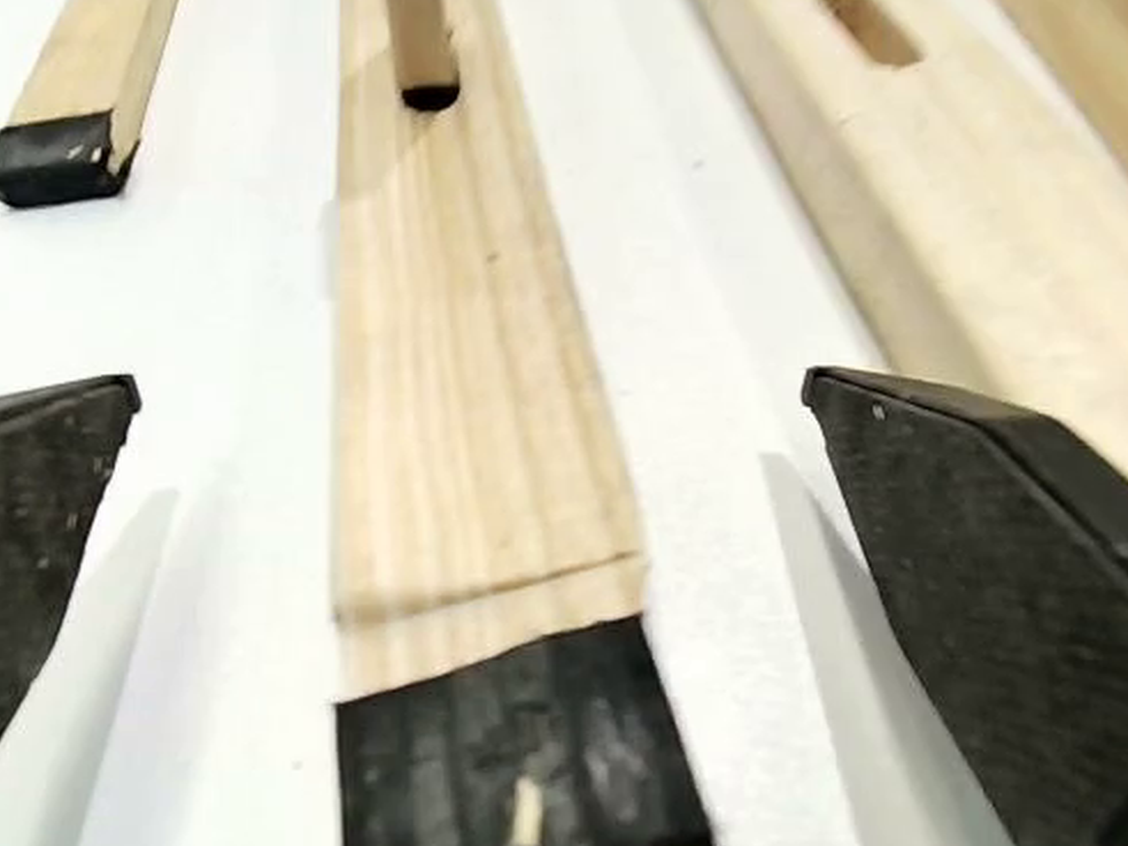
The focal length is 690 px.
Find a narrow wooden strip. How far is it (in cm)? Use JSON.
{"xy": [1011, 272], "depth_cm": 11.1}
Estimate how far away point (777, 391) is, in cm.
11.9
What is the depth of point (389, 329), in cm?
11.6
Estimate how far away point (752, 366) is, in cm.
12.2
